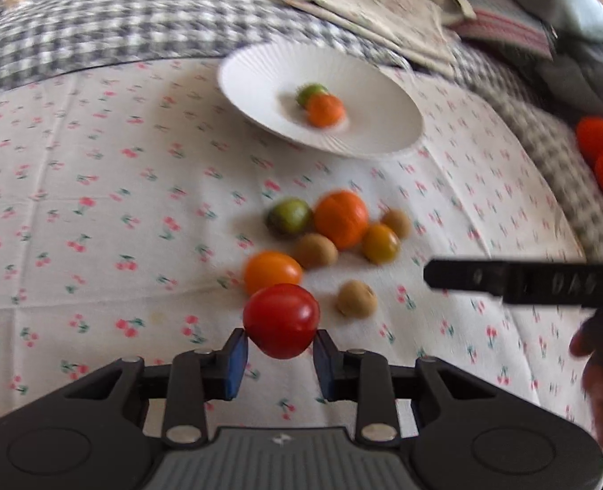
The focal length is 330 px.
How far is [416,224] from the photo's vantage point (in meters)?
0.288

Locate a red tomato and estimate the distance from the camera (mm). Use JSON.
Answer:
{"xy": [282, 320], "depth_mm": 137}

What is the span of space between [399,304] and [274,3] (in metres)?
0.459

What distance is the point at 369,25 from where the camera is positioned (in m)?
0.431

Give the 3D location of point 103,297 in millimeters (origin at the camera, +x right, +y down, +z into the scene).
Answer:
(-130, 34, 189)

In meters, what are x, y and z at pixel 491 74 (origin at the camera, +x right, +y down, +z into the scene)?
(0.400, -0.355, 0.538)

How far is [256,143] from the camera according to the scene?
0.968 ft

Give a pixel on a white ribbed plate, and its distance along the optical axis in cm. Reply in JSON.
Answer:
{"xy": [258, 79], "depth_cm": 32.1}

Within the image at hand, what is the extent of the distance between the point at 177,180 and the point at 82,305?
125 millimetres

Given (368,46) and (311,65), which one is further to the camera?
(368,46)

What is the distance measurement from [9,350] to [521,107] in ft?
2.352

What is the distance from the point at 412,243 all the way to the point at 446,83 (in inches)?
13.68

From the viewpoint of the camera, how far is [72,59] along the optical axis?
11.48 inches

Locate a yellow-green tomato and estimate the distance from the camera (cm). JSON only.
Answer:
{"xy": [379, 242], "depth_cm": 24.1}

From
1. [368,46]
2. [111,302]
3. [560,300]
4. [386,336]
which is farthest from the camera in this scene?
[368,46]

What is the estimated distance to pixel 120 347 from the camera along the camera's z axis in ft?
0.575

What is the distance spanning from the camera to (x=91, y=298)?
0.186 meters

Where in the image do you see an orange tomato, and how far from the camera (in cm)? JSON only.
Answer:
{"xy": [273, 271], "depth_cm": 20.2}

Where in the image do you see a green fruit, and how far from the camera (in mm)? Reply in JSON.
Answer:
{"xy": [311, 91], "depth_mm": 323}

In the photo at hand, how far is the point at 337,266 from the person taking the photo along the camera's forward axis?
9.61 inches

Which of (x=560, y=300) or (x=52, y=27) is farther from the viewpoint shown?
(x=52, y=27)

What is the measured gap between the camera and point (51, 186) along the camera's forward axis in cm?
22.1
